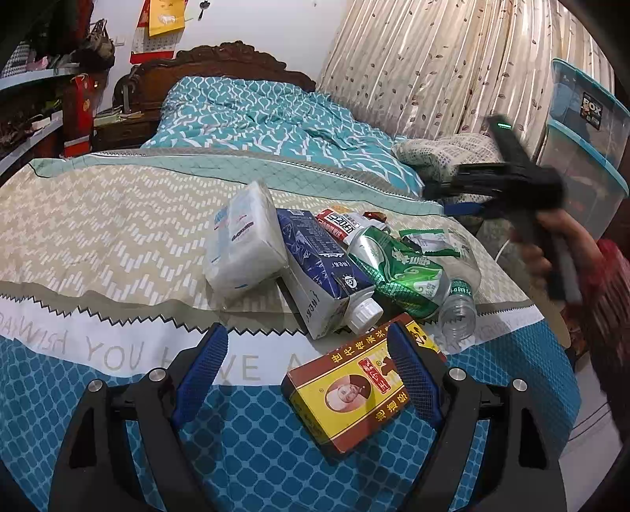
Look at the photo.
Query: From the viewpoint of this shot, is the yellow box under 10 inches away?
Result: Yes
